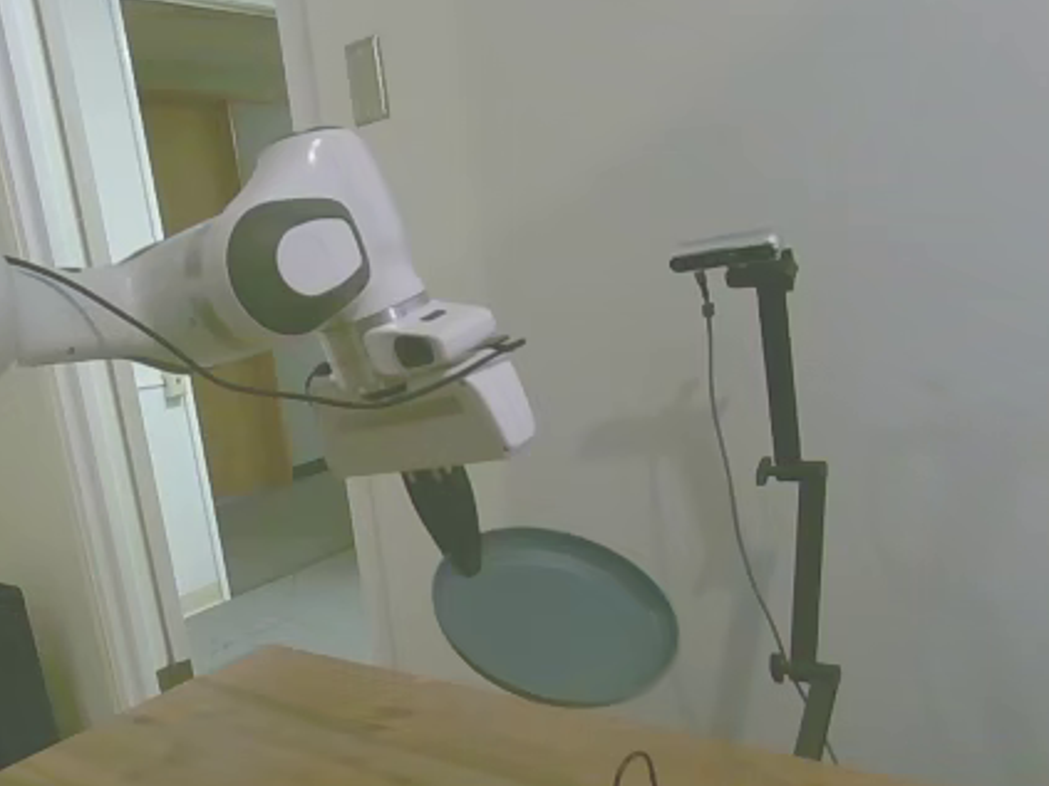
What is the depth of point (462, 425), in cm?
69.7
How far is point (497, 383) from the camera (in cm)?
67.5
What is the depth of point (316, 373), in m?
0.79
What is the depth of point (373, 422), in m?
0.76
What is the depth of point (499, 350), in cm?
68.9
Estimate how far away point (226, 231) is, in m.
0.60
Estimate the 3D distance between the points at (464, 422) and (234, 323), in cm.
17.6
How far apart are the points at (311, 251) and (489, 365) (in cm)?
14.5
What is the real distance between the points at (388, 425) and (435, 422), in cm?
4.9
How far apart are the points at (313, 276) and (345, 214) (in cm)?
5.4
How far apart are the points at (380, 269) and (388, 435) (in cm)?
13.1
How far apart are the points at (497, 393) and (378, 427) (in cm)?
12.0
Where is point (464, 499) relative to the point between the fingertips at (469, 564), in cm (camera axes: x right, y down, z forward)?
-0.6, -5.1, -2.9
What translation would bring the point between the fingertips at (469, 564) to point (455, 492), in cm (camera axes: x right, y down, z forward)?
-1.4, -5.7, -4.0
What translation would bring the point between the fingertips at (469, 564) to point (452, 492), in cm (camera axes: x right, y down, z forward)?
-1.6, -5.7, -4.2
